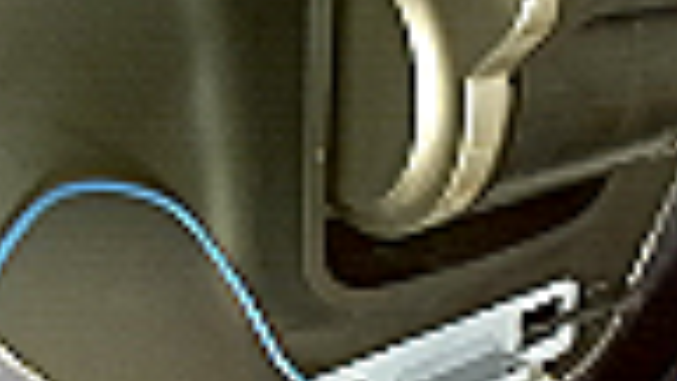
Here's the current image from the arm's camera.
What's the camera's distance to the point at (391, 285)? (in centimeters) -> 30.0 centimeters.
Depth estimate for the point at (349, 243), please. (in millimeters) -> 320 millimeters.
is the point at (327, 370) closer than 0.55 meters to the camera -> Yes.
